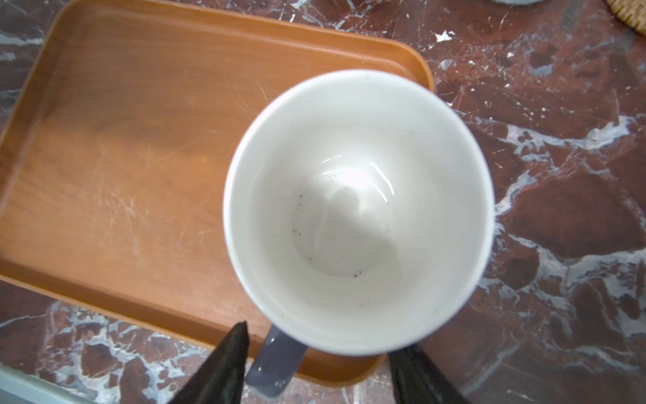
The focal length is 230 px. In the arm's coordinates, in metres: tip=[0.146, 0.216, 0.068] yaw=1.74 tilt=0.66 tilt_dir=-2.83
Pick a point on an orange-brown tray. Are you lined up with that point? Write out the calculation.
Orange-brown tray: pixel (121, 140)
Going straight down, the gripper lands at: (321, 300)
Gap right in the image ~ -0.157 m
Gap up in the image ~ 0.111 m
Image right, in the arm's axes = (cos(yaw), sin(yaw)) = (cos(1.74), sin(1.74)) = (-0.168, 0.986)
Image up, in the arm's axes = (-sin(yaw), cos(yaw)) = (-0.986, -0.168)
Move = gap right * image right + gap up * image up = -0.157 * (-0.168, 0.986) + 0.111 * (-0.986, -0.168) = (-0.083, -0.173) m
Target = tip + move = (0.146, 0.216) + (-0.083, -0.173) = (0.063, 0.043) m
Length of the move = sqrt((-0.083)**2 + (-0.173)**2) = 0.192 m
Lined up (within 0.02 m)? 0.192 >= 0.02, so no
